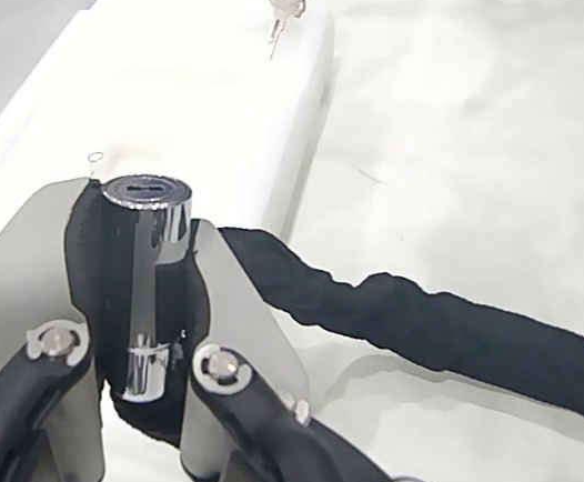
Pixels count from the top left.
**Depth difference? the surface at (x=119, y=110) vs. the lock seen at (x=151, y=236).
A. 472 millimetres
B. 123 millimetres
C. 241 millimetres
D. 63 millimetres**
C.

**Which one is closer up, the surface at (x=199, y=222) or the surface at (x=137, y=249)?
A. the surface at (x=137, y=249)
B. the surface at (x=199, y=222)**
A.

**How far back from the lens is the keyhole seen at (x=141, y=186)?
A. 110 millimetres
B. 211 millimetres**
A.

